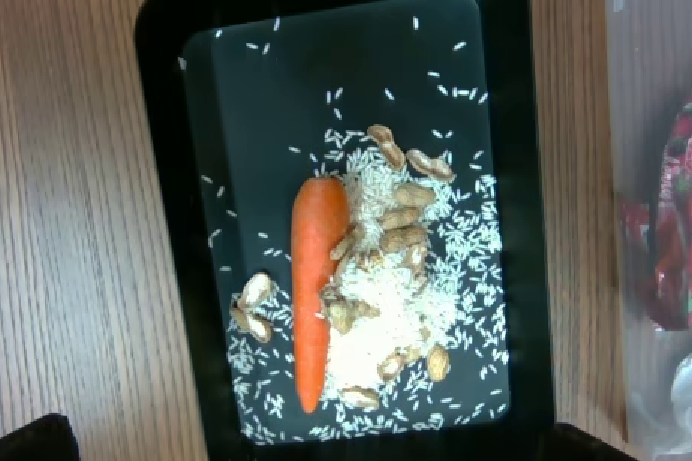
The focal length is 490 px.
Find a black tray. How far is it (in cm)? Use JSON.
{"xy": [489, 449], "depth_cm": 29.5}
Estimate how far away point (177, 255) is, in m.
0.284
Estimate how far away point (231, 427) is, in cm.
30.3
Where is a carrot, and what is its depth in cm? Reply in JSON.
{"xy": [322, 210], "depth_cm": 25.5}
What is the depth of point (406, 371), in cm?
29.2
